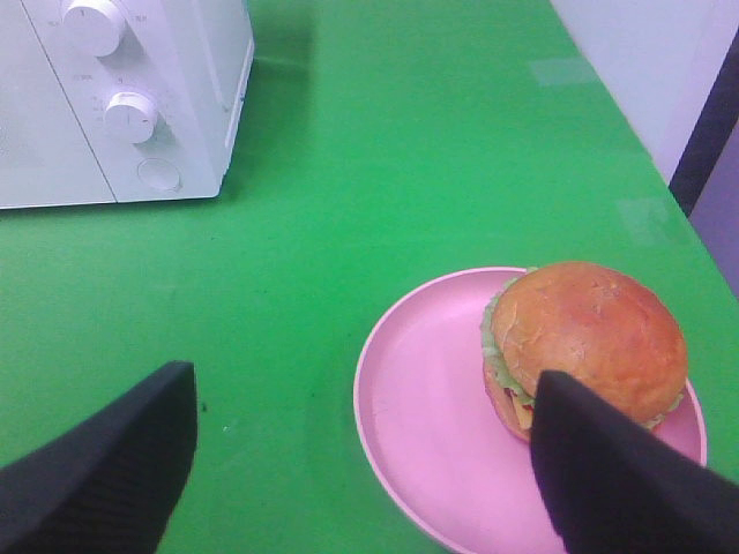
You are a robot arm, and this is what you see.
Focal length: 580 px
how far from the pink plate at (426,417) are the gripper tips right now Answer: 27.9 cm, roughly.
How much left-right adjustment before the fingers are lined up with the burger at (584,329)? Answer: Estimate: 11.9 cm to the right.
How far ahead of the fingertips, in the direction they point, is the burger at (584,329)? Answer: I'd say 17.4 cm.
